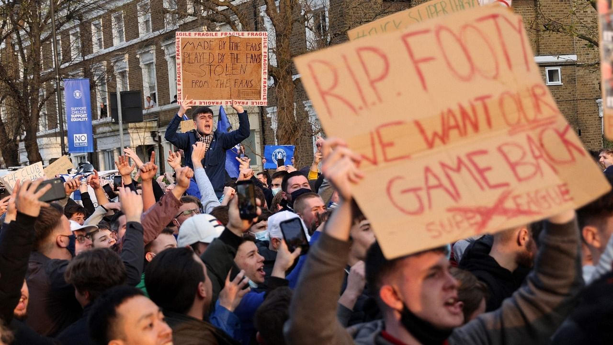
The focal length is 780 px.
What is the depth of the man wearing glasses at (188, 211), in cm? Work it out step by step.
Edge pixels: (171, 222), (199, 200)
Real span ≈ 28.5 cm
Span in pixels = √((199 − 171)² + (222 − 200)²) = 36 px
Depth = focal length × real span / span in pixels = 780 × 28.5 / 36 = 617.5 cm
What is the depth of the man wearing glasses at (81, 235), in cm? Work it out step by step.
Edge pixels: (76, 221), (76, 254)
Real span ≈ 26.0 cm
Span in pixels = 254 − 221 = 33 px
Depth = focal length × real span / span in pixels = 780 × 26.0 / 33 = 614.5 cm
